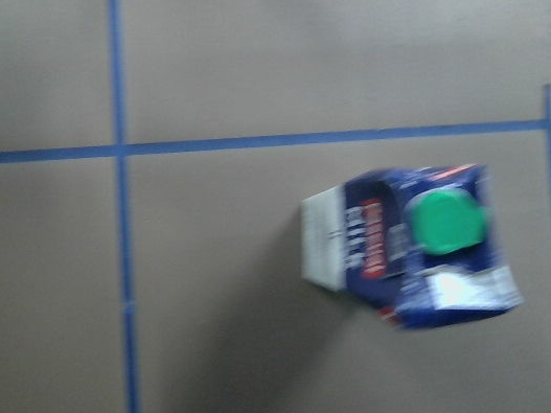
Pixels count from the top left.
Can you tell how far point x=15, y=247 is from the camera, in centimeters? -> roughly 40.1 centimeters
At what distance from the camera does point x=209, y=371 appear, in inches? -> roughly 16.4 inches
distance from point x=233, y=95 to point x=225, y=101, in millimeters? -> roughly 9 millimeters
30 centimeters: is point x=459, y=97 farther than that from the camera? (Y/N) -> Y
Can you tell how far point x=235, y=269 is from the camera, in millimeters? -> roughly 426 millimeters
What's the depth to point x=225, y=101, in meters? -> roughly 0.433 meters
